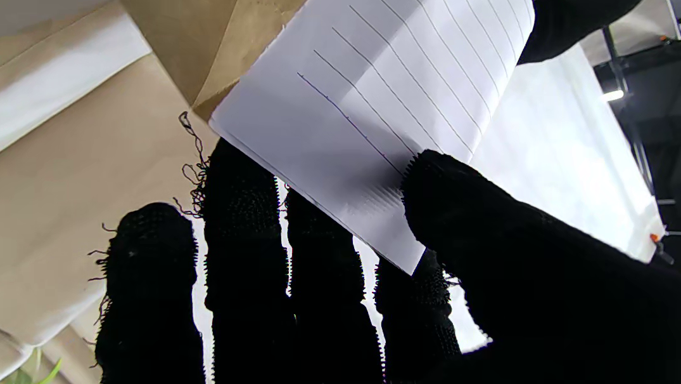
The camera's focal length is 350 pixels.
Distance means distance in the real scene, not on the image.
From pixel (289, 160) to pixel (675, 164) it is 391.0 centimetres.
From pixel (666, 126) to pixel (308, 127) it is 412.4 centimetres.
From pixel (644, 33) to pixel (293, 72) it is 338.9 centimetres.
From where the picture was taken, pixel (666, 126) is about 301.2 centimetres away.
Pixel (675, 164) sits 284.0 centimetres from the camera.
